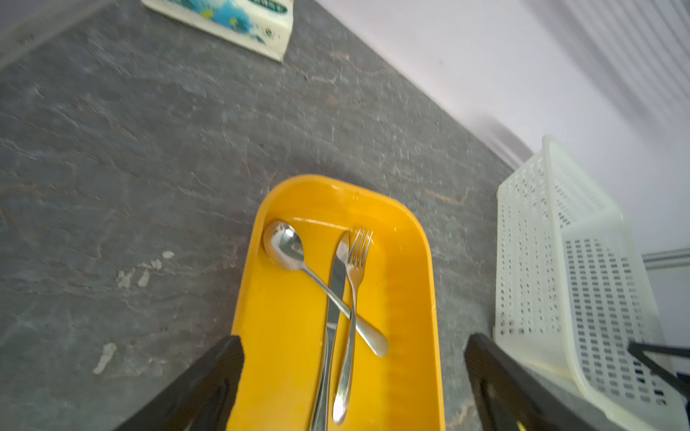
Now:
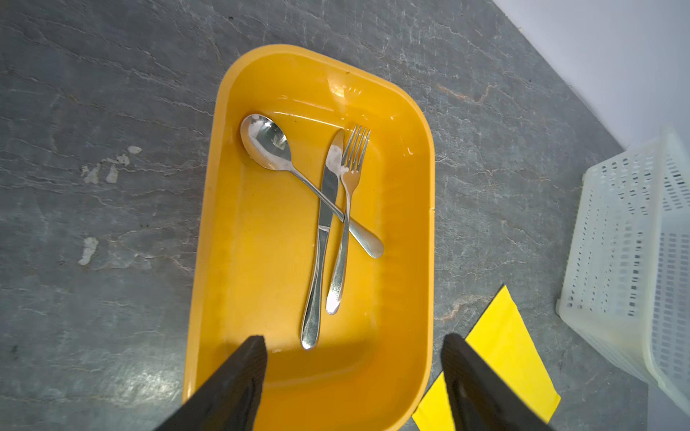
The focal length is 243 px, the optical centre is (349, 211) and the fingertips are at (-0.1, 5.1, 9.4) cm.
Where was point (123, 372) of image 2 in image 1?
out of view
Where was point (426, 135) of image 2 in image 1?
[422, 240]
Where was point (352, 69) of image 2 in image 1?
[362, 190]
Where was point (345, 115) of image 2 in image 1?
[352, 220]
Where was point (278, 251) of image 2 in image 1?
[288, 351]
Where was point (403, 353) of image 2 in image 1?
out of view
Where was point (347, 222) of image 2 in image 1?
[354, 318]
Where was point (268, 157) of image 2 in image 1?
[285, 259]
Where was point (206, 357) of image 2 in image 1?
out of view
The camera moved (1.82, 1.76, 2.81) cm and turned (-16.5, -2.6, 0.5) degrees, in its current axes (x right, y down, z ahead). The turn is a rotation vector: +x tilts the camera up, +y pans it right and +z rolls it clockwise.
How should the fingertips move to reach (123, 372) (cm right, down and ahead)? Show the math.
Match in image 1: out of view, so can't triangulate
Estimated depth ~ 16.2 cm
Right of the camera ~ -15.1 cm
Down from the camera ~ 10.1 cm
From the fingertips = (right, down, depth) - fingertips = (-15.1, 10.1, 16.2) - (-0.1, 5.1, 9.4) = (-15.0, 5.0, 6.8) cm
If I closed now, would that point be between the fingertips? no
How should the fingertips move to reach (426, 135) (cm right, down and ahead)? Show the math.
Match in image 1: (422, 240)
Lens distortion: small, but non-square pixels can throw off triangulation
Estimated depth ~ 21.0 cm
Right of the camera ~ 6.6 cm
Down from the camera ~ -6.1 cm
From the fingertips = (right, down, depth) - fingertips = (6.6, -6.1, 21.0) - (-0.1, 5.1, 9.4) = (6.7, -11.2, 11.6) cm
If I closed now, would that point be between the fingertips? no
